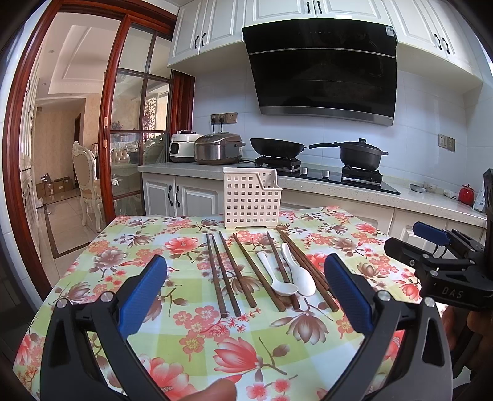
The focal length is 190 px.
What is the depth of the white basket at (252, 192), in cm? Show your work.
Real size ≈ 14.0 cm
Opposite edges: (224, 198), (280, 196)
Size in the image = √((280 - 224)² + (198 - 196)²) = 56 px
Distance from the camera = focal length · real size / size in the image = 190 · 14.0 / 56 = 47.5 cm
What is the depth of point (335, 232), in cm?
47.8
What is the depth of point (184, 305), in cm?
22.6
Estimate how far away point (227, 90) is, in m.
1.377
